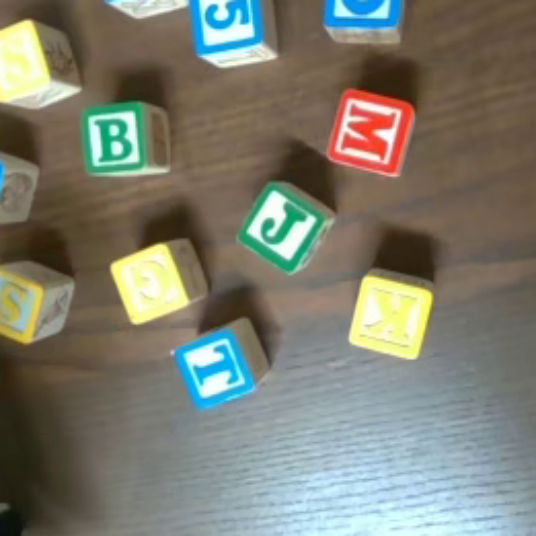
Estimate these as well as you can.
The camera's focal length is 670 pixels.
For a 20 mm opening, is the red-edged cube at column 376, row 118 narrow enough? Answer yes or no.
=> No.
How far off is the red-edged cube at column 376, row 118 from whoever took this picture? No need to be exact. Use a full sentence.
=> Relative to the camera, the red-edged cube at column 376, row 118 sits at a depth of 271 mm.
